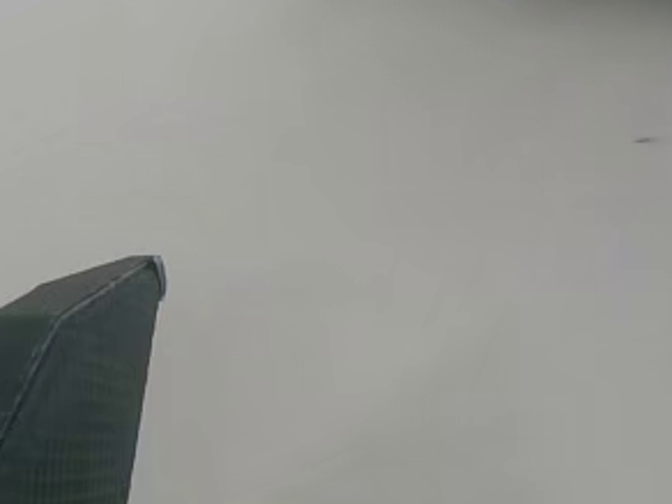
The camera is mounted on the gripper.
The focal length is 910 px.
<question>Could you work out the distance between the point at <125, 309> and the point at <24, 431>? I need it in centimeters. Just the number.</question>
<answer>2.6</answer>
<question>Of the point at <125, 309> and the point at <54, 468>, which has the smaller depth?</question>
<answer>point at <54, 468></answer>
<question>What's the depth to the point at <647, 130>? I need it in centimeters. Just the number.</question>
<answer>21.8</answer>
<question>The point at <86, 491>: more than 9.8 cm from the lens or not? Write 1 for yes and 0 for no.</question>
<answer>0</answer>
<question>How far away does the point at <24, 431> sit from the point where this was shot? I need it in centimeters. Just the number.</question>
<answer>6.5</answer>
